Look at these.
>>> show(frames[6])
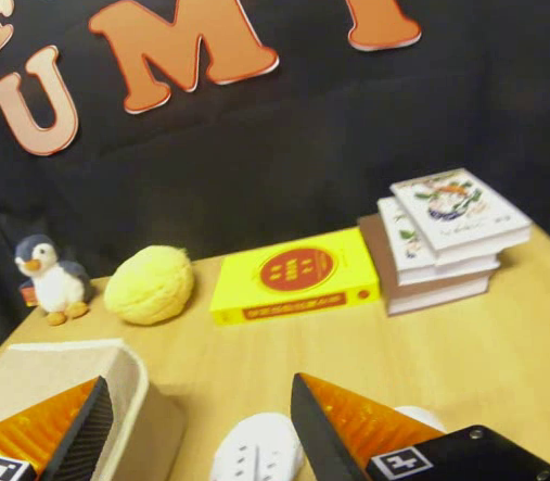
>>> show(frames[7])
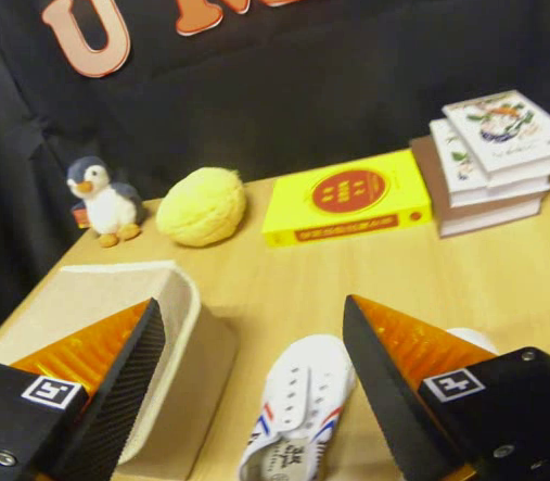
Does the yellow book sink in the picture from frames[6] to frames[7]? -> no
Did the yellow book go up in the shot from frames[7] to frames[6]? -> no
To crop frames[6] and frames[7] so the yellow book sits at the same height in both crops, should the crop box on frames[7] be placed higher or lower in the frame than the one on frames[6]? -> higher
